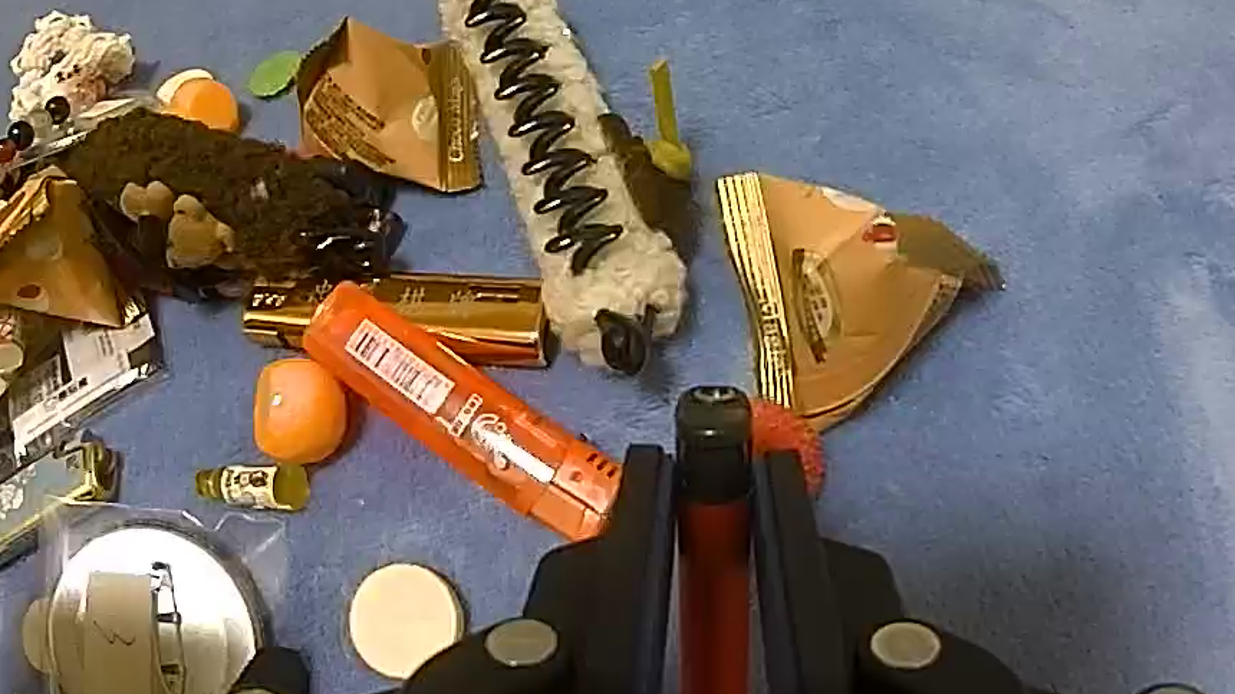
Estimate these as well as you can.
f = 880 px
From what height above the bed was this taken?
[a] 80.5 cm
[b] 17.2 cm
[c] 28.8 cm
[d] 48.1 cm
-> [b]
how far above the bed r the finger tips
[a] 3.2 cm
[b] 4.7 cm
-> [b]
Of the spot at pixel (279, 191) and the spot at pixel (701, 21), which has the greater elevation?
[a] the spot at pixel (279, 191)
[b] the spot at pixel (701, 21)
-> [a]
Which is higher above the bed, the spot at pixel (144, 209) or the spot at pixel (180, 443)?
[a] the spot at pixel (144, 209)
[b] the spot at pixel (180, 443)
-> [a]
